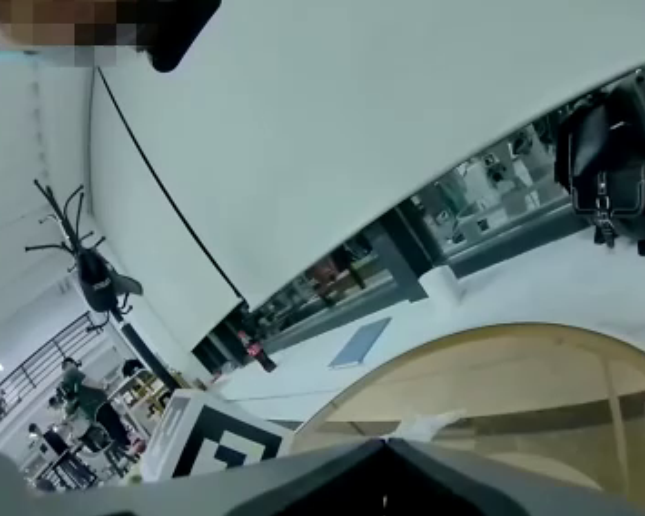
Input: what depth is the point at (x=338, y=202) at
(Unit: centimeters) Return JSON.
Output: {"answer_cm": 79.1}
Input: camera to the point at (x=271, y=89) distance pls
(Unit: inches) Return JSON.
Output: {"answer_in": 30.3}
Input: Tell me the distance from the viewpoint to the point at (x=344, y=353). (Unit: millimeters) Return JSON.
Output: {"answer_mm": 840}
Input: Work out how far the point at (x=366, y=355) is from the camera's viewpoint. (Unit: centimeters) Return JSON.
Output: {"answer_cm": 73.6}
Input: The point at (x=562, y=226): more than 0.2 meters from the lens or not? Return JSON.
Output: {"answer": true}
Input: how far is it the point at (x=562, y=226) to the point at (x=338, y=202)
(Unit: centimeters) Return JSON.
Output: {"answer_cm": 60.0}
